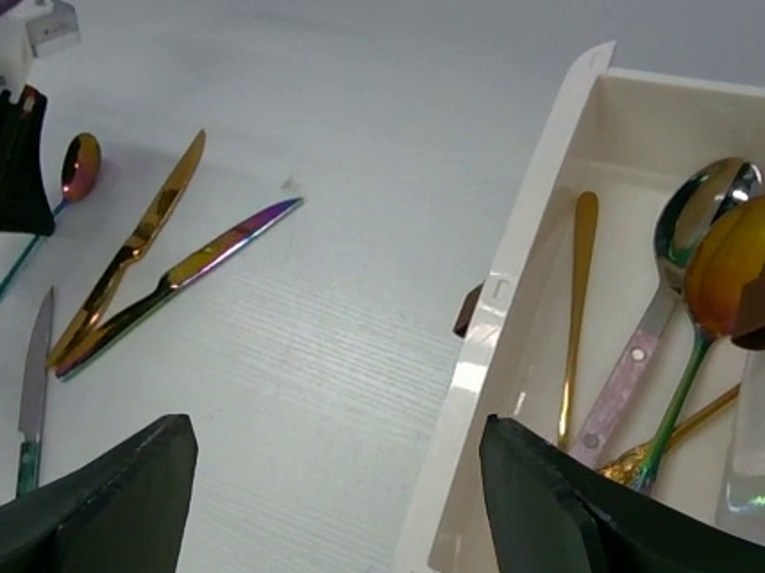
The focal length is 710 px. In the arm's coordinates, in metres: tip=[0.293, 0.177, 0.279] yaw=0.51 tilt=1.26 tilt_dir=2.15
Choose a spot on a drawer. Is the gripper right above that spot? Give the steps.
Drawer: at (537, 229)
Spot straight below the gripper: (418, 516)
Offset right in the image ≈ 0.056 m
Offset up in the image ≈ 0.118 m
Image right, in the arm's axes = (cos(yaw), sin(yaw)) = (cos(0.51), sin(0.51)) = (0.873, 0.488)
Image up, in the arm's axes = (-sin(yaw), cos(yaw)) = (-0.488, 0.873)
Move = offset right × image right + offset up × image up = 0.056 × (0.873, 0.488) + 0.118 × (-0.488, 0.873) = (-0.009, 0.130) m
Goal = tip + move = (0.293, 0.177) + (-0.009, 0.130) = (0.284, 0.307) m
Length of the move = √((-0.009)² + 0.130²) = 0.130 m
Lined up (within 0.02 m)? 0.130 ≥ 0.02, so no
